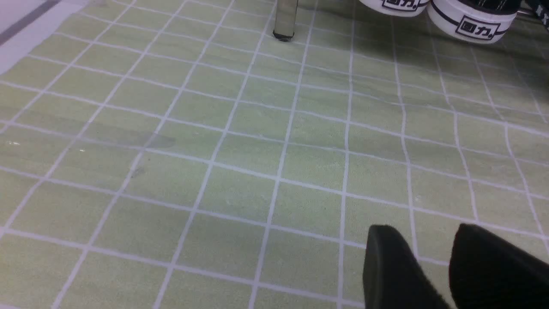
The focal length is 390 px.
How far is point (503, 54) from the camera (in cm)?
45.5
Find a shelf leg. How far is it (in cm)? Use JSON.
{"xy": [285, 17], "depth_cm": 39.6}
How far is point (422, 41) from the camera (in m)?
0.45
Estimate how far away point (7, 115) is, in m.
0.28
